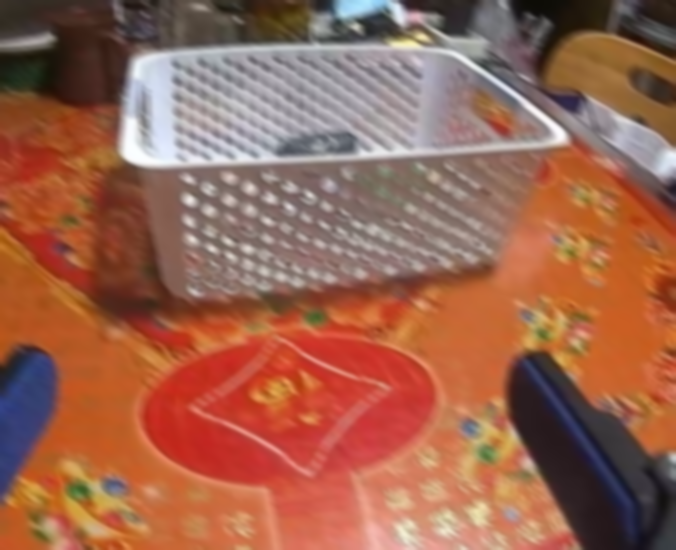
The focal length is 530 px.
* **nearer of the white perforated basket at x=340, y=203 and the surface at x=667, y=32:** the white perforated basket at x=340, y=203
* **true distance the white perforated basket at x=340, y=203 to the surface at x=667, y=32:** 88.6 in
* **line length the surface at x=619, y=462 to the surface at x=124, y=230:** 16.2 in
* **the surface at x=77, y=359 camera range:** 12.4 in
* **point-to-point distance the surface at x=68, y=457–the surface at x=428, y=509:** 7.9 in
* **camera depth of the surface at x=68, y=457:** 10.3 in
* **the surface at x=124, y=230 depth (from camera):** 16.4 in
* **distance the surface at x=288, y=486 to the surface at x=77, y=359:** 6.2 in
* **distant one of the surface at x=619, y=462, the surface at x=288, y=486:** the surface at x=288, y=486
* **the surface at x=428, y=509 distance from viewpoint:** 10.7 in
